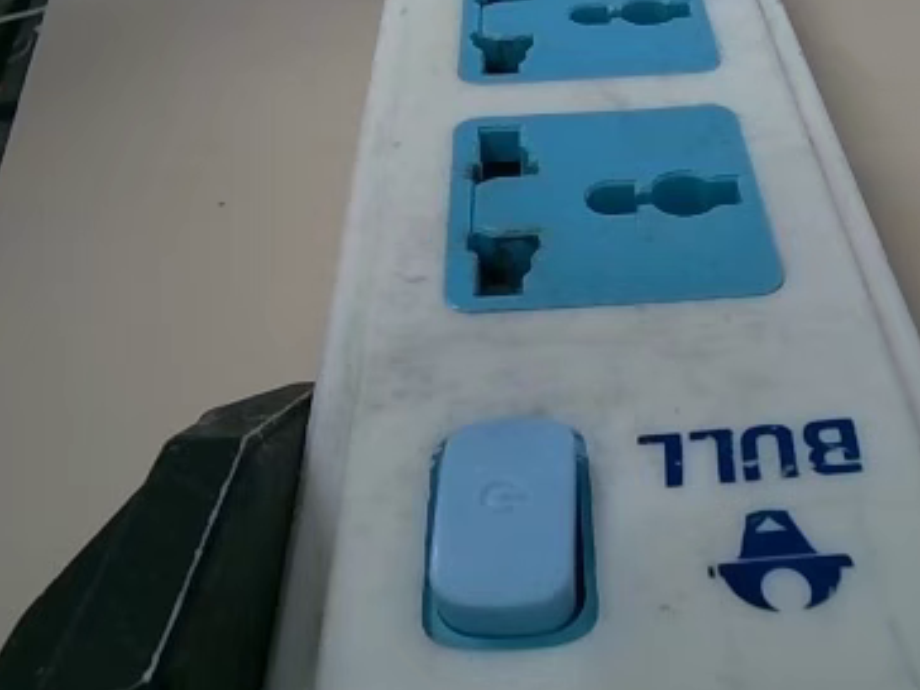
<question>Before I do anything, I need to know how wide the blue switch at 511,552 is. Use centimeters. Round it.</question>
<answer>1</answer>
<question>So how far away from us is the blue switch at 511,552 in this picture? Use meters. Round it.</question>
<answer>0.07</answer>
